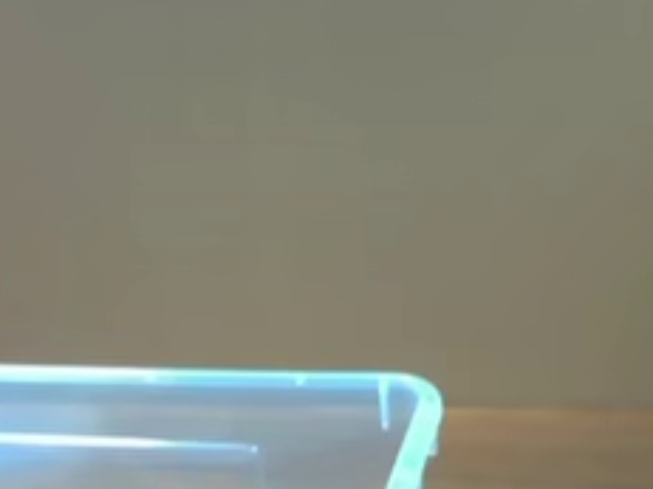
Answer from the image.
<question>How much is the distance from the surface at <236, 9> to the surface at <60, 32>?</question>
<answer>approx 12.4cm</answer>
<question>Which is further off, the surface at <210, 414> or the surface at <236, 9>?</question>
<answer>The surface at <236, 9> is further away.</answer>
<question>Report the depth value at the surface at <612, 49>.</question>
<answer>Close to 57.5cm.</answer>
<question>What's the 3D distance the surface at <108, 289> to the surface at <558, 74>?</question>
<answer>Straight line: 37.1cm.</answer>
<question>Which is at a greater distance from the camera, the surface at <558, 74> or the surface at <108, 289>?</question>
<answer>The farther one is the surface at <108, 289>.</answer>
